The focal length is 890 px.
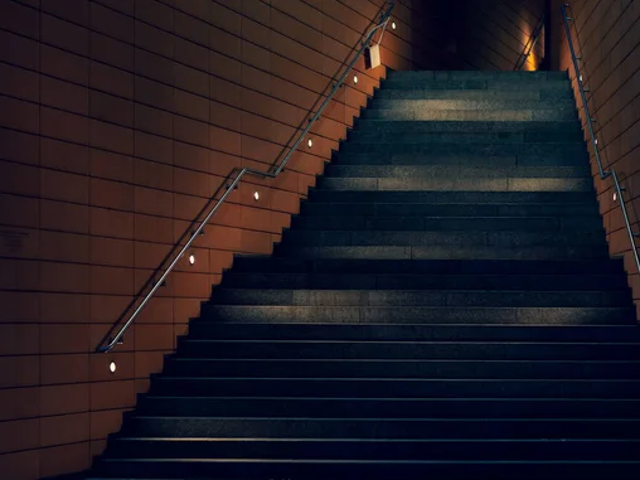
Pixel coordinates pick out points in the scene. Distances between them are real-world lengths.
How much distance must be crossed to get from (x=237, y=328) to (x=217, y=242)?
86cm

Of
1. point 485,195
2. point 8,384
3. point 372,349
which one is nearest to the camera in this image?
point 8,384

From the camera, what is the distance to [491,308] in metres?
6.86

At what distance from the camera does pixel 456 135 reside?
29.7 ft

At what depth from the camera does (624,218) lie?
669cm

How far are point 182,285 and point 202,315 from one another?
0.34 metres

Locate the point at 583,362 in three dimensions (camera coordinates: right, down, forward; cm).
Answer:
(189, 88, 638)

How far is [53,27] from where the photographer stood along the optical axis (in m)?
5.89

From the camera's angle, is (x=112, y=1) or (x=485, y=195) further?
(x=485, y=195)

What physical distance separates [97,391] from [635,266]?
4.04 meters

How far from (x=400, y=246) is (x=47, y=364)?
3.14 meters

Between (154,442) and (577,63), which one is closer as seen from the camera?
(154,442)

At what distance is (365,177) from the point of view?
868 centimetres

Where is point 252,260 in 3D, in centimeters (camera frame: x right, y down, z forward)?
(-57, 17, 759)

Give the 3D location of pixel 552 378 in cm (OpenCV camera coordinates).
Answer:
(166, 99, 635)

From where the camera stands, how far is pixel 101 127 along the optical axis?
628cm

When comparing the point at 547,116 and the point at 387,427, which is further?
the point at 547,116

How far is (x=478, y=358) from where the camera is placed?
258 inches

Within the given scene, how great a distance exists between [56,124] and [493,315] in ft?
11.4

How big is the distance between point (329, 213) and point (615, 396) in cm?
317

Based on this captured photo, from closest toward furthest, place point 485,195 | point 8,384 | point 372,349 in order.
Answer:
1. point 8,384
2. point 372,349
3. point 485,195

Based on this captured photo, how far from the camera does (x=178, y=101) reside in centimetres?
703

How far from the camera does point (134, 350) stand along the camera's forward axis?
6492 millimetres
